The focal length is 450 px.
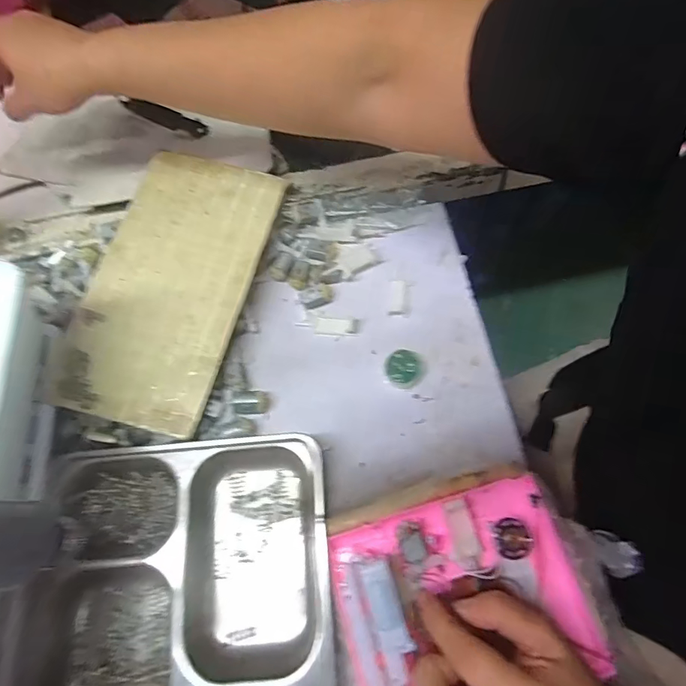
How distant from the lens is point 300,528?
0.369 m

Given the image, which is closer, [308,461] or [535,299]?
[308,461]

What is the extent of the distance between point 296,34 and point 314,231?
192 millimetres

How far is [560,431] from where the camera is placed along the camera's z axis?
0.445 meters

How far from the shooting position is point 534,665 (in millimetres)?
256

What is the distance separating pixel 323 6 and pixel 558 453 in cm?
43.0

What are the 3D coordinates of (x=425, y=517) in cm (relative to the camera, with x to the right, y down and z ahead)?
(6.3, 13.4, 34.3)

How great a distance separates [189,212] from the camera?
17.06 inches

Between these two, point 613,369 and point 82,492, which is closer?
point 82,492

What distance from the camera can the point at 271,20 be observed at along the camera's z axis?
29.5 centimetres

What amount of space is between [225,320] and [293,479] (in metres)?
0.152

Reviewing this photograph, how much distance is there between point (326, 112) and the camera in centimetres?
31.3

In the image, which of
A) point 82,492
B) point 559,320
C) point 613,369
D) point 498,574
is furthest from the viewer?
point 559,320

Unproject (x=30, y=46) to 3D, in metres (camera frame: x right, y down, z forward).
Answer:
(-0.239, -0.226, 0.340)

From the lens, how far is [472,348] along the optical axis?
1.388 ft

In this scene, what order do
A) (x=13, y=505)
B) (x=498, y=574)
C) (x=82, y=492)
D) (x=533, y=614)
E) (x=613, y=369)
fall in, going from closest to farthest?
(x=13, y=505) < (x=533, y=614) < (x=498, y=574) < (x=82, y=492) < (x=613, y=369)

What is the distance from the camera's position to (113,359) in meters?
0.382

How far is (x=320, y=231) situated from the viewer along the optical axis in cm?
46.1

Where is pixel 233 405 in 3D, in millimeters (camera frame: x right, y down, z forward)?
(-98, 56, 400)

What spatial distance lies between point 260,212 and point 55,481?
29.4cm

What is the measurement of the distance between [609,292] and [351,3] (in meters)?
1.031

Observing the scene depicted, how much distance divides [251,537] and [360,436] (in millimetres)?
123

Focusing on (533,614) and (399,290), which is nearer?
(533,614)
